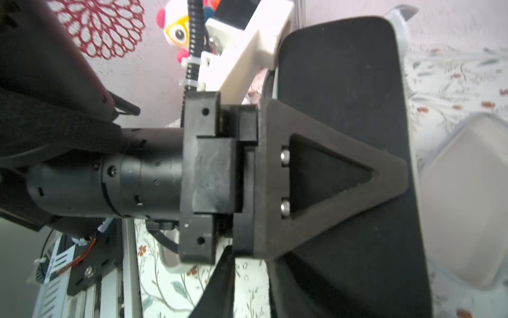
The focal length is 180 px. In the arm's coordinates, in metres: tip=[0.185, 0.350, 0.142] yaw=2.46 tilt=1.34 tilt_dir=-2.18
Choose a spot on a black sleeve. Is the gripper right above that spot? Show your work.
Black sleeve: at (343, 68)
Spot straight below the gripper: (289, 312)
Gap right in the picture ≈ 0.074 m
Gap up in the picture ≈ 0.079 m
Picture right, in the arm's axes = (cos(yaw), sin(yaw)) = (cos(2.46), sin(2.46)) = (-0.777, 0.630)
Picture up, in the arm's axes = (-sin(yaw), cos(yaw)) = (-0.630, -0.777)
Move = gap right × picture right + gap up × picture up = 0.074 × (-0.777, 0.630) + 0.079 × (-0.630, -0.777) = (-0.107, -0.015) m
Target = tip + move = (0.185, 0.350) + (-0.107, -0.015) = (0.078, 0.335) m
Distance to move = √((-0.107)² + (-0.015)²) = 0.108 m
Lined up (within 0.02 m)? 0.108 ≥ 0.02, so no
